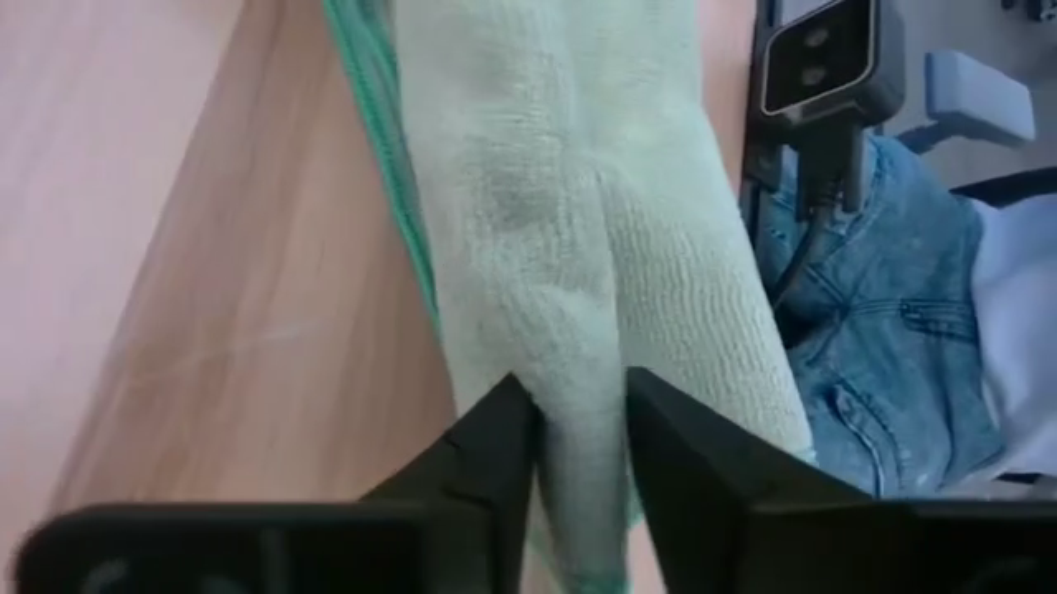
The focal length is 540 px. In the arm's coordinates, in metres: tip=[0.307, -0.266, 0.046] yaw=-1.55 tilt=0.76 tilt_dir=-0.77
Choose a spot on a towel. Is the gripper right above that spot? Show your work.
Towel: pixel (578, 281)
Going straight down, the gripper lands at: (582, 394)
Error right in the picture ~ -0.006 m
Error up in the picture ~ 0.022 m
Picture right, in the arm's axes = (cos(yaw), sin(yaw)) = (cos(-1.55), sin(-1.55)) = (0.021, -1.000)
Picture up, in the arm's axes = (-sin(yaw), cos(yaw)) = (1.000, 0.021)
Move = error right * picture right + error up * picture up = -0.006 * (0.021, -1.000) + 0.022 * (1.000, 0.021) = (0.022, 0.006) m
Target = tip + move = (0.307, -0.266) + (0.022, 0.006) = (0.329, -0.260) m
Distance to move = sqrt(0.022**2 + 0.006**2) = 0.023 m
Lined up (within 0.02 m)? 0.023 >= 0.02, so no
